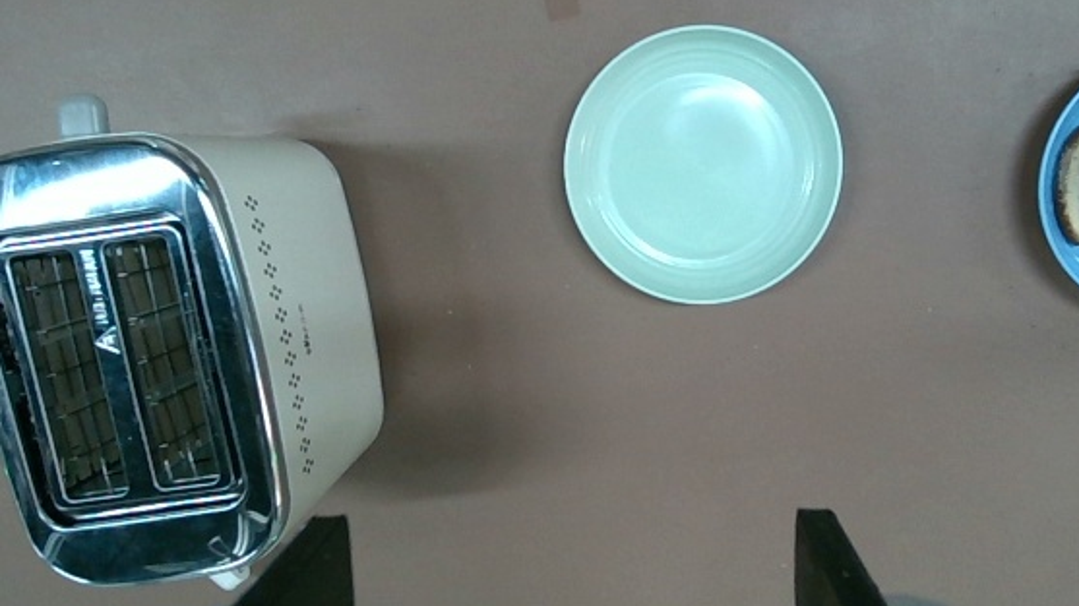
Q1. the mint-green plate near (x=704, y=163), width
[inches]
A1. About 7.9 inches

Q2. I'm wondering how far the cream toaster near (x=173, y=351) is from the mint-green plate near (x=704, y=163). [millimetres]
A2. About 360 millimetres

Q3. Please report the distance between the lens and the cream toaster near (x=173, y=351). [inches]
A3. About 16.5 inches

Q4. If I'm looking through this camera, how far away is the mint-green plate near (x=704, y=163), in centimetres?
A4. About 55.3 centimetres

